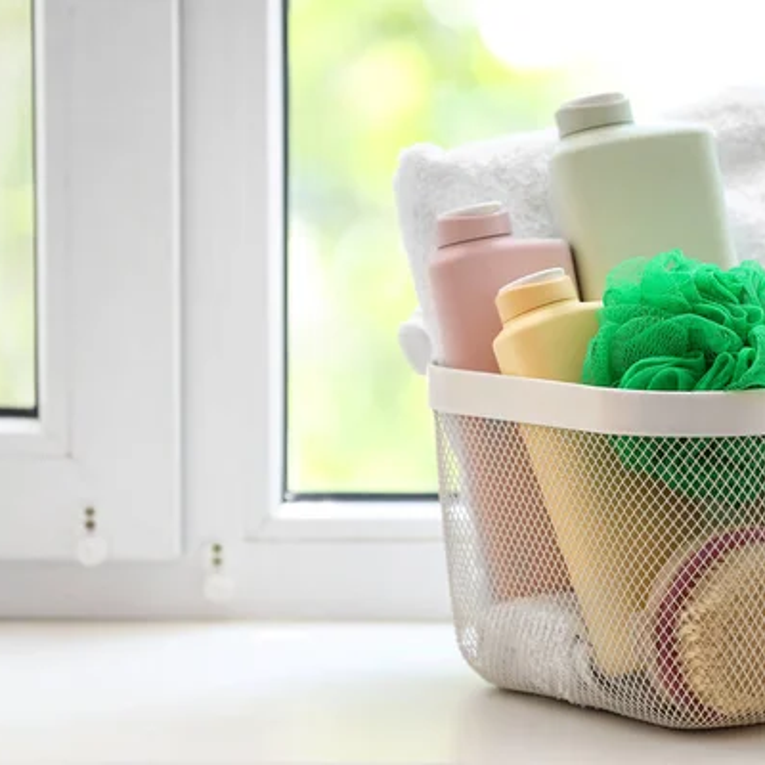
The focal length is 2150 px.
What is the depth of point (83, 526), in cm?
132.4
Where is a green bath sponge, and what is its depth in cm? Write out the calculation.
Position in the image: (706, 354)
Opposite edges: (660, 255), (760, 498)
Apparent size = √((760 − 660)² + (498 − 255)²) = 263 px
True size ≈ 12.5 cm
Distance from the camera = focal length × true size ÷ apparent size = 2150 × 12.5 ÷ 263 = 102.2 cm
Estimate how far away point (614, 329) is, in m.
1.032
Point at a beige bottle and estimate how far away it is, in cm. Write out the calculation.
Position in the image: (590, 475)
Opposite edges: (528, 276), (643, 662)
Apparent size = √((643 − 528)² + (662 − 276)²) = 403 px
True size ≈ 19.8 cm
Distance from the camera = focal length × true size ÷ apparent size = 2150 × 19.8 ÷ 403 = 105.6 cm
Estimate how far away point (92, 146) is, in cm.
130.5
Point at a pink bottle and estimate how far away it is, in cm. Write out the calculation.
Position in the image: (471, 349)
Opposite edges: (471, 207), (521, 597)
Apparent size = √((521 − 471)² + (597 − 207)²) = 393 px
True size ≈ 20.4 cm
Distance from the camera = focal length × true size ÷ apparent size = 2150 × 20.4 ÷ 393 = 111.6 cm
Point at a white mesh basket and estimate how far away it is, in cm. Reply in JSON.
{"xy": [723, 540], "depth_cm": 102.5}
